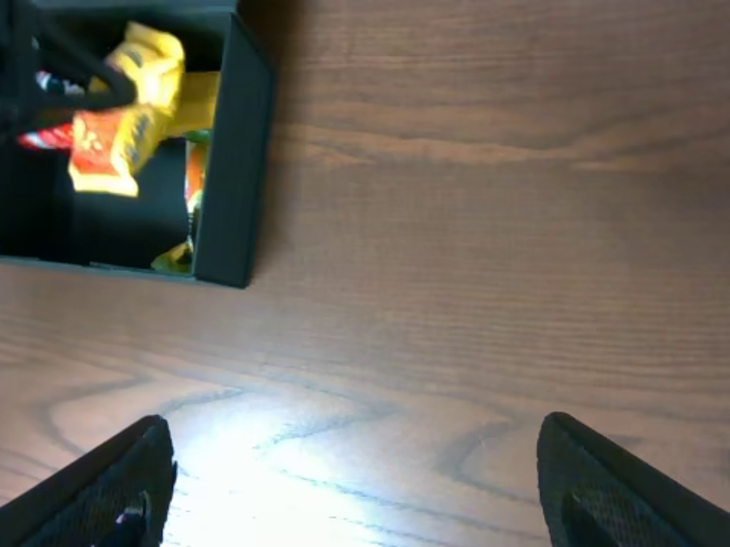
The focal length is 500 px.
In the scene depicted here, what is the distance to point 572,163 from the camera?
353 mm

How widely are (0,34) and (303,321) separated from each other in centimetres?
24.6

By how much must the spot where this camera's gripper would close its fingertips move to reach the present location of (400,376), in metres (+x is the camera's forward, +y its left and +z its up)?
(0.259, -0.029, -0.039)

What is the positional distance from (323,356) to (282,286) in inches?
2.44

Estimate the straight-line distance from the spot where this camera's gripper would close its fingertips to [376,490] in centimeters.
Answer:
27.9

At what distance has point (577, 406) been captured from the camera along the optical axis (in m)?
0.33

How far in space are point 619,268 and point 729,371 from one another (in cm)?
9.1

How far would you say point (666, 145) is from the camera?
1.128 feet

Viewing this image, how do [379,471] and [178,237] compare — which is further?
[178,237]

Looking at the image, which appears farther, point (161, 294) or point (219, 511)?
point (161, 294)

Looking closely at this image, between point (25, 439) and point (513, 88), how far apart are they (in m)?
0.48

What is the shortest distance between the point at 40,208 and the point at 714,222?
0.52 m

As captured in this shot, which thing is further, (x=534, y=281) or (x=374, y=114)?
(x=374, y=114)

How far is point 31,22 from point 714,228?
431 millimetres

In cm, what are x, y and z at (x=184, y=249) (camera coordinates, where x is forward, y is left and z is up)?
(35.3, 13.1, 1.7)

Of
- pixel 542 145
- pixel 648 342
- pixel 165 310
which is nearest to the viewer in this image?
pixel 648 342

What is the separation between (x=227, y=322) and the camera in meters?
0.38

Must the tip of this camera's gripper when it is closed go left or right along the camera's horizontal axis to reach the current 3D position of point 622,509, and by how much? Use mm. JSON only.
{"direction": "right", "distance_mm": 39}

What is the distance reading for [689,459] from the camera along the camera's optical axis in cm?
31.8

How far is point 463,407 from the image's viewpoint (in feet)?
1.13

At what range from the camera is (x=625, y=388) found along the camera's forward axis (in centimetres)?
32.9

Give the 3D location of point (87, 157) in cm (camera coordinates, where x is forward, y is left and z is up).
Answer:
(30.5, 17.6, 7.4)

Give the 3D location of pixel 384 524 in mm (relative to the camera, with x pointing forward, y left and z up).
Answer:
(343, -13, -175)

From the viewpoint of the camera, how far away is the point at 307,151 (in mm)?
387

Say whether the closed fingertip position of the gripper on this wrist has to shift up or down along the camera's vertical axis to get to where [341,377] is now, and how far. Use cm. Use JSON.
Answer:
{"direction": "down", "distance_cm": 4.2}

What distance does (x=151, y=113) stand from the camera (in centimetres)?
31.7

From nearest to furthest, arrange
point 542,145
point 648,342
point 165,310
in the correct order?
point 648,342, point 542,145, point 165,310
